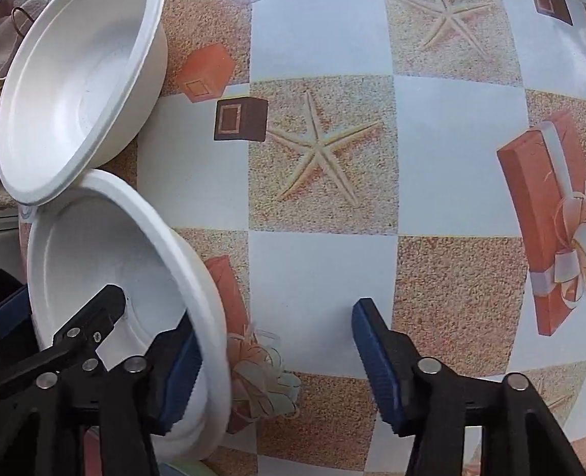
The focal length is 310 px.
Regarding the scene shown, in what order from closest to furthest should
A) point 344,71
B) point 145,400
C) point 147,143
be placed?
point 145,400, point 344,71, point 147,143

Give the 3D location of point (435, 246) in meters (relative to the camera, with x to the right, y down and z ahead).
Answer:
(0.052, 0.003, 0.107)

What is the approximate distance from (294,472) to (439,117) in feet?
0.60

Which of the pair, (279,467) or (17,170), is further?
(279,467)

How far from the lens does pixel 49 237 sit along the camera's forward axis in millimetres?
127

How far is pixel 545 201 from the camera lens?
0.308 feet

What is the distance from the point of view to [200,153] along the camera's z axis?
4.82 inches

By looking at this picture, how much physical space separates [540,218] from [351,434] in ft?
0.41

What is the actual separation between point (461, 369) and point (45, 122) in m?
0.25

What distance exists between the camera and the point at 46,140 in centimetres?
13.0

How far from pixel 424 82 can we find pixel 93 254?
0.560ft

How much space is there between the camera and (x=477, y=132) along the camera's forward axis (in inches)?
3.83

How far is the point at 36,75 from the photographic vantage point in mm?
123

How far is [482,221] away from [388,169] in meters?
0.04

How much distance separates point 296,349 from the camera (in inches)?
4.90

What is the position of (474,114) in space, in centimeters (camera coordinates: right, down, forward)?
(6.8, -4.5, 9.6)

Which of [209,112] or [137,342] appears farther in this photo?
[137,342]

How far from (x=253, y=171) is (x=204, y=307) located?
0.06 m

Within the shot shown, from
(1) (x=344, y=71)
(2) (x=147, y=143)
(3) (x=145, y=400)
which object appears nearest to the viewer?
(3) (x=145, y=400)

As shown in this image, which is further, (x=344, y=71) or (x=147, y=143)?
(x=147, y=143)

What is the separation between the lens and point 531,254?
0.10m

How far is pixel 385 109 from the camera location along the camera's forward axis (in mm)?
104

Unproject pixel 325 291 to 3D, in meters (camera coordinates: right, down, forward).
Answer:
(0.012, 0.020, 0.118)
